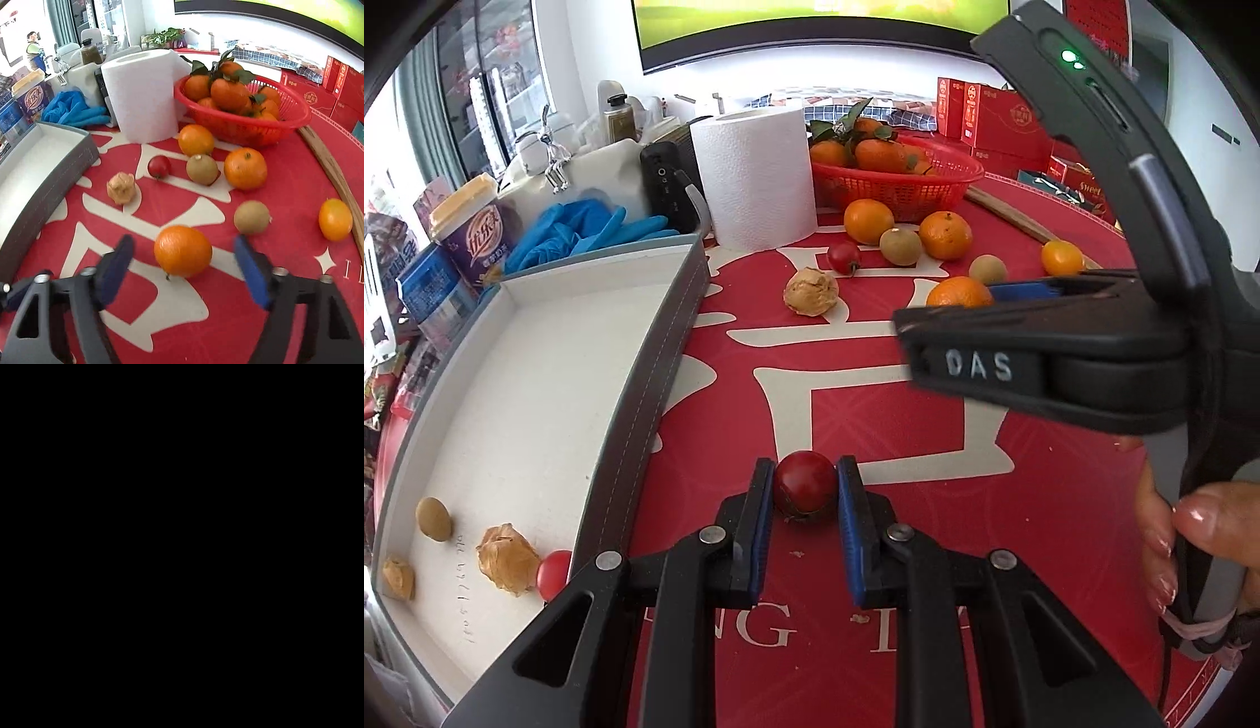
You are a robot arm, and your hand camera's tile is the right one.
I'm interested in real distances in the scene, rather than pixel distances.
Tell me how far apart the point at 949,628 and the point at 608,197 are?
33.3 centimetres

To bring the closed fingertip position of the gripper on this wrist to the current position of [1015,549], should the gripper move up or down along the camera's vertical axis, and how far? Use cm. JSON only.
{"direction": "down", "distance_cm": 3.1}

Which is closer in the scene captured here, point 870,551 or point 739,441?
point 870,551

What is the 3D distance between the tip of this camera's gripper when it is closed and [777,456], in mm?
15

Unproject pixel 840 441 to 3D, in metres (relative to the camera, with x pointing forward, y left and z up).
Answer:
(0.142, -0.015, -0.025)

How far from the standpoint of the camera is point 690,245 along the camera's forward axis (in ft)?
0.646

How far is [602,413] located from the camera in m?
0.155

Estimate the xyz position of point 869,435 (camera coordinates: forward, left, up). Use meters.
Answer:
(0.143, -0.027, -0.023)

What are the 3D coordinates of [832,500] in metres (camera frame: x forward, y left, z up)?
(0.114, -0.010, -0.041)

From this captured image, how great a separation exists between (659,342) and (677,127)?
0.284 meters

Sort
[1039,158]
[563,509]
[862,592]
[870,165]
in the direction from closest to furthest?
[862,592] → [563,509] → [870,165] → [1039,158]

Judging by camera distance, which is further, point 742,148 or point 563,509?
point 742,148

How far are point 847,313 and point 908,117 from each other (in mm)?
1545

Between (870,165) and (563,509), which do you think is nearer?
(563,509)

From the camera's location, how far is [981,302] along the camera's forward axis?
146mm

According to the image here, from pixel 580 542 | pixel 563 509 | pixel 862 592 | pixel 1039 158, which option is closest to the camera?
pixel 862 592

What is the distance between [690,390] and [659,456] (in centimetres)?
3.8

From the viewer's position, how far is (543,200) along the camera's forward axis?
0.699ft

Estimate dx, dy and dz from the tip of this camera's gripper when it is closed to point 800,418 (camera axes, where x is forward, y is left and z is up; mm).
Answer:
(20, 2, 18)

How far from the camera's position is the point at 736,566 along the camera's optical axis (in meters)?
0.069

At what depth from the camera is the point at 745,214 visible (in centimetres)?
22.0

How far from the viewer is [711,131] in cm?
17.2

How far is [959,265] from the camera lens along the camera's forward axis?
0.716ft

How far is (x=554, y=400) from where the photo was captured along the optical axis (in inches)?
6.42

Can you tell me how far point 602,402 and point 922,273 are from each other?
8.21 inches

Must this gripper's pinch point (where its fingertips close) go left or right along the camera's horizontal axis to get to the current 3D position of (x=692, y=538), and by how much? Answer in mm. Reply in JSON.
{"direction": "left", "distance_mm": 27}

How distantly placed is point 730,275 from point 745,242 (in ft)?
0.104
